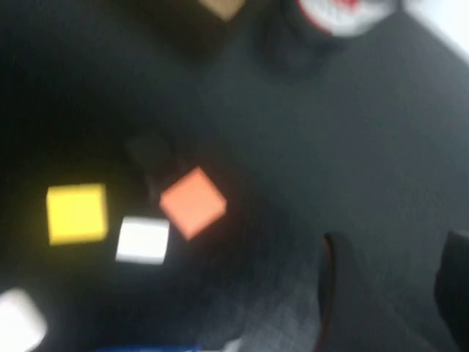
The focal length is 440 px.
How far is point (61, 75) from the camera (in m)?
0.33
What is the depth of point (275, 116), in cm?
36.7
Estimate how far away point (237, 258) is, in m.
0.35
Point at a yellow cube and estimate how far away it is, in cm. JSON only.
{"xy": [77, 212], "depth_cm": 31.7}
